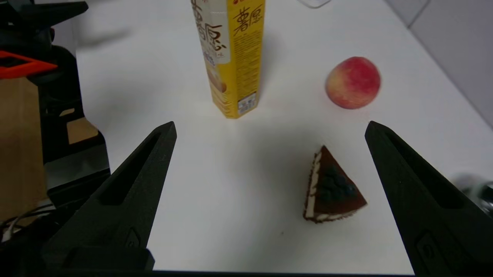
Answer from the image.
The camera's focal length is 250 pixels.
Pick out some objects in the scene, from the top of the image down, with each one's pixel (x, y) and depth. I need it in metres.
yellow carton: [230, 32]; 0.240 m
red peach: [355, 82]; 0.375 m
chocolate cake slice: [331, 195]; 0.312 m

